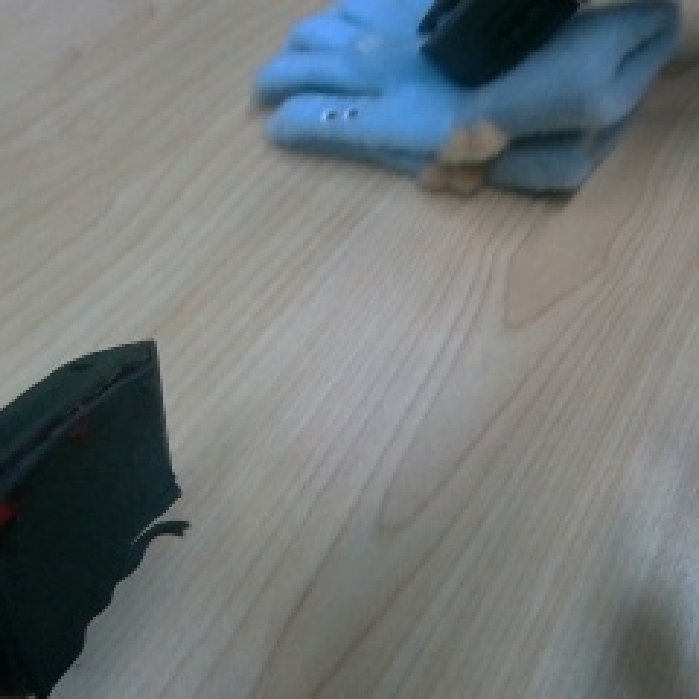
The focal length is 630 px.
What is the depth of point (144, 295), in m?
0.17
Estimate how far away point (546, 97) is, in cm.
16.7
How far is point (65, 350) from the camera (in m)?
0.16
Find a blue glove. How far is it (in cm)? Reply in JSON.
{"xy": [519, 135], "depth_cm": 17.4}
